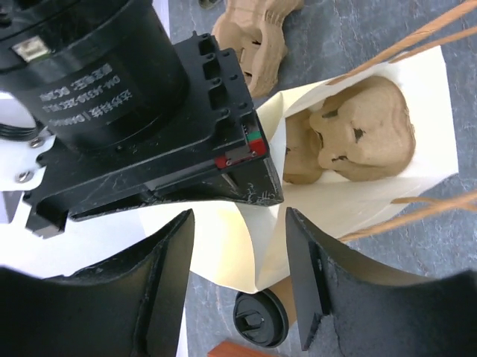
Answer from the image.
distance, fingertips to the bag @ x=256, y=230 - 0.049 metres
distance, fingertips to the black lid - 0.295 metres
